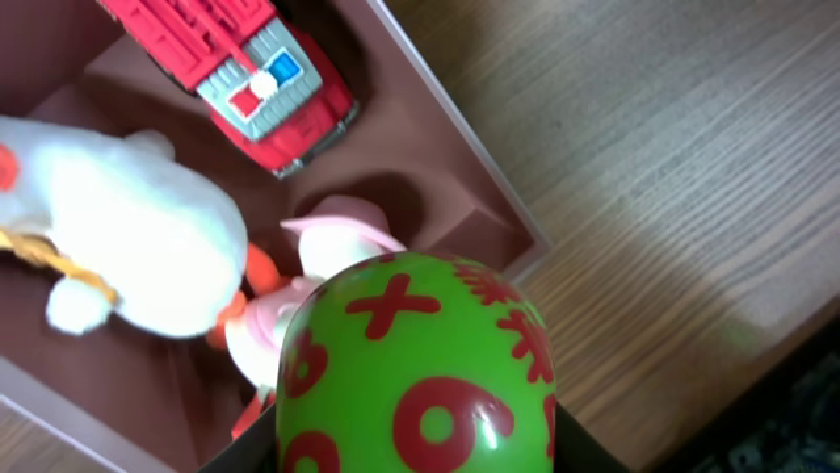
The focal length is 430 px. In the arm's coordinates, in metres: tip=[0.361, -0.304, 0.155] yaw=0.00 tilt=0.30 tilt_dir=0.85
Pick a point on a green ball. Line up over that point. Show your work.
Green ball: at (415, 385)
Where the gripper would land: (370, 250)
Error right in the image ~ -0.006 m (measured in the arm's xy plane; from this camera angle, the point appears right of the landing spot)
Error up in the image ~ 0.021 m (measured in the arm's xy plane; from this camera angle, the point appears below the landing spot)
Image right, in the arm's axes = (cos(yaw), sin(yaw)) = (cos(0.00), sin(0.00)) = (1.000, 0.000)
Image up, in the arm's axes = (-sin(yaw), cos(yaw)) = (0.000, 1.000)
Move = error right * image right + error up * image up = -0.006 * (1.000, 0.000) + 0.021 * (0.000, 1.000) = (-0.006, 0.021) m
Target = tip + move = (0.361, -0.304) + (-0.006, 0.021) = (0.355, -0.283) m
Distance to move = sqrt((-0.006)**2 + 0.021**2) = 0.022 m
Already lined up (within 0.02 m)? 0.022 >= 0.02, so no
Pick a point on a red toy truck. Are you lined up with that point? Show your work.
Red toy truck: at (238, 57)
Where the gripper would land: (370, 250)
Error right in the image ~ -0.049 m
Error up in the image ~ 0.082 m
Image right, in the arm's axes = (cos(yaw), sin(yaw)) = (cos(0.00), sin(0.00)) = (1.000, 0.000)
Image up, in the arm's axes = (-sin(yaw), cos(yaw)) = (0.000, 1.000)
Move = error right * image right + error up * image up = -0.049 * (1.000, 0.000) + 0.082 * (0.000, 1.000) = (-0.049, 0.082) m
Target = tip + move = (0.361, -0.304) + (-0.049, 0.082) = (0.312, -0.222) m
Distance to move = sqrt((-0.049)**2 + 0.082**2) = 0.096 m
Lined up (within 0.02 m)? 0.096 >= 0.02, so no
